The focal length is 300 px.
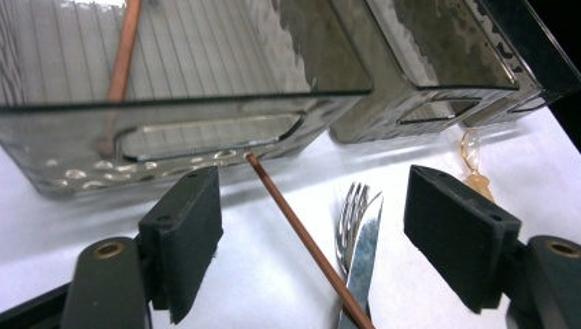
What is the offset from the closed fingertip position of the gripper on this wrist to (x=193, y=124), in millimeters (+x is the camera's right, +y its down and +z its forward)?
(-47, -23, 2)

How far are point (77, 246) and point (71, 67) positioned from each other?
9.7 centimetres

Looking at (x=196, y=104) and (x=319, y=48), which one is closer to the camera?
(x=196, y=104)

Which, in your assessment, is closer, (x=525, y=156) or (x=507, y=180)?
(x=507, y=180)

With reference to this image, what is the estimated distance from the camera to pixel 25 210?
0.130 metres

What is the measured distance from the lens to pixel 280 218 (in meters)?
0.185

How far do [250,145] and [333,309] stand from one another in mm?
109

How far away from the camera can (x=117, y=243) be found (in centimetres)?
6.4

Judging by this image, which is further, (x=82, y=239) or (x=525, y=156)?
(x=525, y=156)

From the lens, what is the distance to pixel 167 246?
0.213 feet

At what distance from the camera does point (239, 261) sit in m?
0.163

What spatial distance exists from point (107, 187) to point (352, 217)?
14.7 centimetres

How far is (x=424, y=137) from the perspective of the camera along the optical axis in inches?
11.47

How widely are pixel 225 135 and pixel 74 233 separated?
0.082 meters

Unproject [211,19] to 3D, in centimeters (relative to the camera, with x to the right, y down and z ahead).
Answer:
(-6.0, -11.0, 22.4)

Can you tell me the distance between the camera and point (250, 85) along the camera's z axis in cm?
21.5

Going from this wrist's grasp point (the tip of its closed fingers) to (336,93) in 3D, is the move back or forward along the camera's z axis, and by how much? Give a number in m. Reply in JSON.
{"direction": "forward", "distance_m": 0.025}

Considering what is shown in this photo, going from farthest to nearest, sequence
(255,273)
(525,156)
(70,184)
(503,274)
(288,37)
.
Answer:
(525,156) > (288,37) > (255,273) > (70,184) > (503,274)

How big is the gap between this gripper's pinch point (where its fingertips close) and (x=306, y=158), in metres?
0.101

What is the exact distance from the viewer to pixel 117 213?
14.6cm

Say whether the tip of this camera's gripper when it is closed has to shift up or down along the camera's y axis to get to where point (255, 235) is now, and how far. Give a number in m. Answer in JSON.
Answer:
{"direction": "down", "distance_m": 0.033}

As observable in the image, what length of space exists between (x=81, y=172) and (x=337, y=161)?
0.529 ft

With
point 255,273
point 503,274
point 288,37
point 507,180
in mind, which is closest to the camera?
point 503,274

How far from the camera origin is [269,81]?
8.82 inches

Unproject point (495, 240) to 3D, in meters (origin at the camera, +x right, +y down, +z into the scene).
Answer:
(0.046, 0.017, 0.066)

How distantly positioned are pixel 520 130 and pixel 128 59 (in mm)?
465

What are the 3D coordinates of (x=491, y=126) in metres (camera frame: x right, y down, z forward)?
(0.250, -0.047, 0.367)
